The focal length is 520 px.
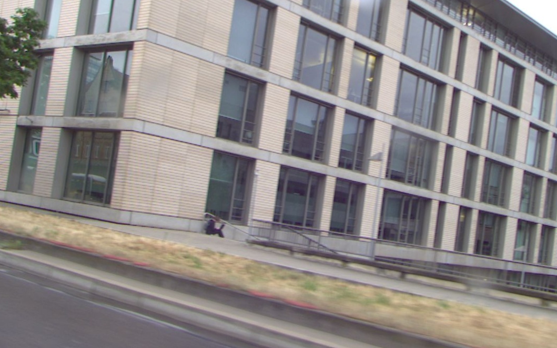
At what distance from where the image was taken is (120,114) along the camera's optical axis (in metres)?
23.2

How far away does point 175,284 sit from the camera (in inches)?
275

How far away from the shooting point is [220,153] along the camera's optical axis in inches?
960

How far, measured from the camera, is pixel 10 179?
87.3 ft

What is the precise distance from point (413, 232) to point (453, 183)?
4.54 meters

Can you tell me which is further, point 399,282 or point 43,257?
point 399,282

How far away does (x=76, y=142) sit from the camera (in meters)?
26.7

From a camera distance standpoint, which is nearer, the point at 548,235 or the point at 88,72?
the point at 88,72

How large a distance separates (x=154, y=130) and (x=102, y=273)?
15.1 m

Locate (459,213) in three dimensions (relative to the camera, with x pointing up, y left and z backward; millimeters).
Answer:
(-2616, -12423, -34736)

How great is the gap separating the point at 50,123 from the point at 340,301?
21.3 m

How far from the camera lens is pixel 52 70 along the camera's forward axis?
25.6m

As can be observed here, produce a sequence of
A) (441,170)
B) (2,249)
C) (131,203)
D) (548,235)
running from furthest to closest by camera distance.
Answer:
(548,235), (441,170), (131,203), (2,249)

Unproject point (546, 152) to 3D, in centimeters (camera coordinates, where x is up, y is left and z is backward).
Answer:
(166, -2173, -4088)

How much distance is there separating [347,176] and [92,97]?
13.5 m

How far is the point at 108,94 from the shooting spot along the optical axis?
24260 mm

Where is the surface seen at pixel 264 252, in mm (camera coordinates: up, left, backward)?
(-2675, 485, -18380)

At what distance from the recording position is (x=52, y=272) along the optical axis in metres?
7.76

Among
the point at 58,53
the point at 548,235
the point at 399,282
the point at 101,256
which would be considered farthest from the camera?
the point at 548,235

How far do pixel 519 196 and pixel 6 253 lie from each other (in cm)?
3769

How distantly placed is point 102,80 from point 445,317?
2058cm

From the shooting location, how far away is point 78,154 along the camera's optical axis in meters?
28.5

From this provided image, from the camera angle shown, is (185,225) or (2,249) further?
(185,225)
